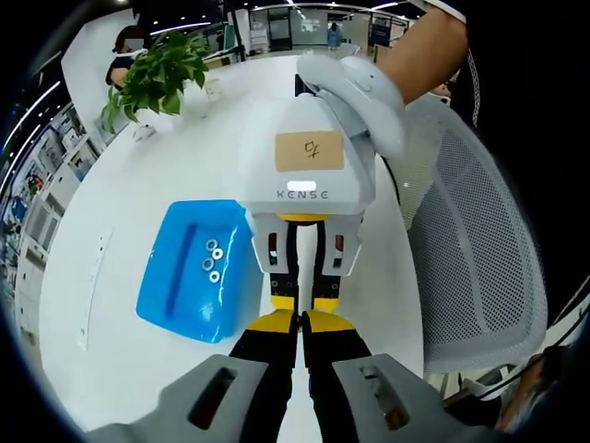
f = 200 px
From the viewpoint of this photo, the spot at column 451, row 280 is 19.2 cm away.
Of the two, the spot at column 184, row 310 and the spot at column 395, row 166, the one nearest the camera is the spot at column 184, row 310.
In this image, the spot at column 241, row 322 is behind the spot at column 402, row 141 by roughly 12.9 cm.
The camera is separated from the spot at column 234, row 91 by 62.8 cm.
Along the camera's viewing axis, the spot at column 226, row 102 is 56.0 cm out.
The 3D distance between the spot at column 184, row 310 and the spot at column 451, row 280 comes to 35.2 cm.
